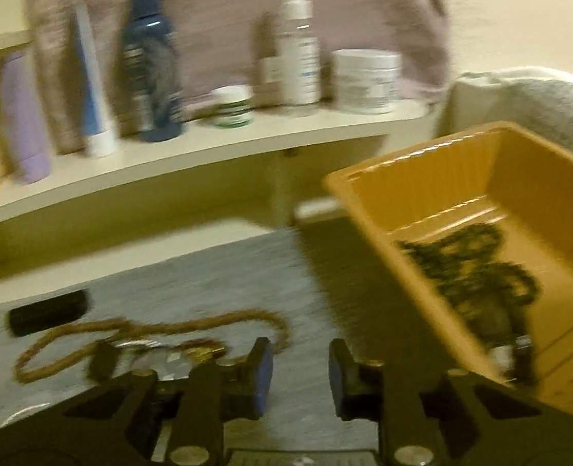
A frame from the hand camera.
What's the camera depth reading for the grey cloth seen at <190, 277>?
29.9 cm

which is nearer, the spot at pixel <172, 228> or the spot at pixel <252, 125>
The spot at pixel <252, 125>

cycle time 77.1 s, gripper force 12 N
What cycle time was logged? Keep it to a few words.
77.1 s

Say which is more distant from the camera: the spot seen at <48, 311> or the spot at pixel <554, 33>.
The spot at pixel <554, 33>

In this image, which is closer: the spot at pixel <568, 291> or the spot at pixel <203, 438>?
The spot at pixel <203, 438>

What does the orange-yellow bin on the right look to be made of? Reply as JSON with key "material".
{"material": "plastic"}

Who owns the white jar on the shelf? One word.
Unknown

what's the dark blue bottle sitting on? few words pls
on the cream shelf

